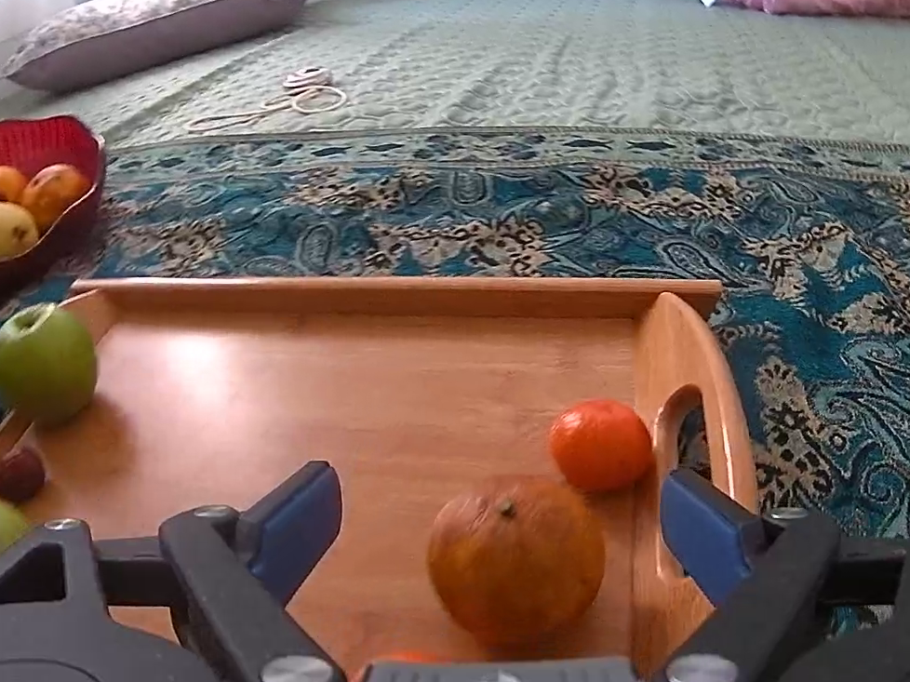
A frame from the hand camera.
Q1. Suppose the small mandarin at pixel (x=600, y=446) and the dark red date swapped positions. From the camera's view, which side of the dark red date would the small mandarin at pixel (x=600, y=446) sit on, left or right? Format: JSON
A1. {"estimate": "left"}

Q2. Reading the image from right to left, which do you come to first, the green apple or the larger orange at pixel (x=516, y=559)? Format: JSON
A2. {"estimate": "the larger orange"}

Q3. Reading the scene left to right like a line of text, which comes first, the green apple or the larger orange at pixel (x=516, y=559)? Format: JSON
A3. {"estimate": "the green apple"}

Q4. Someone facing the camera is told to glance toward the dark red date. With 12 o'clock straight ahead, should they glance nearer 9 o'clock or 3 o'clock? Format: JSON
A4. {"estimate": "3 o'clock"}

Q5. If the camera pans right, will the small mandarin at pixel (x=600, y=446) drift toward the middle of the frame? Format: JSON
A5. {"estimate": "yes"}

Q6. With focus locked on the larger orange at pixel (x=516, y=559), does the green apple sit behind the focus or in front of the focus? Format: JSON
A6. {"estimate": "behind the focus"}

